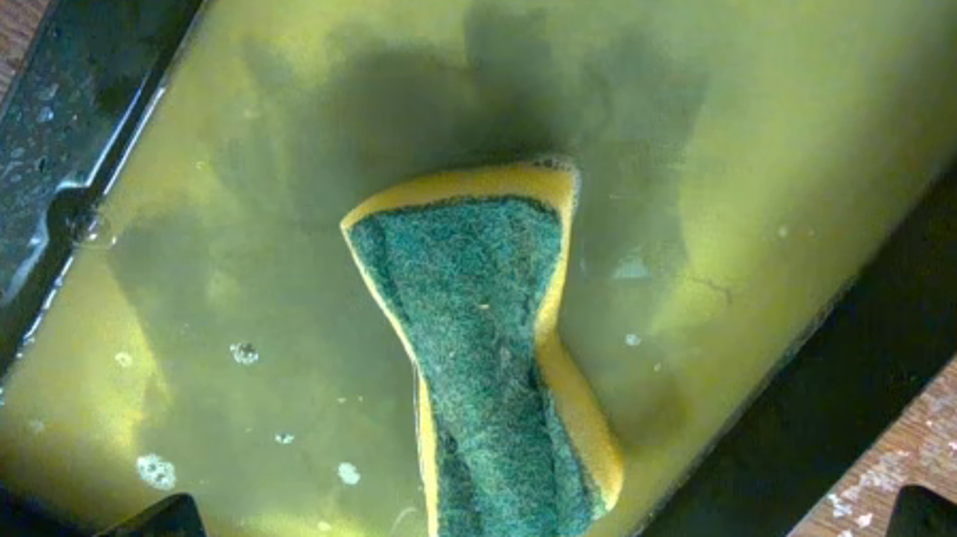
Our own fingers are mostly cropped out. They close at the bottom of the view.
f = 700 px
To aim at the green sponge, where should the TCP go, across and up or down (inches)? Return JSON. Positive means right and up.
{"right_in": -0.8, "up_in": 0.7}

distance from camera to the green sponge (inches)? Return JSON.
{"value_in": 5.8}

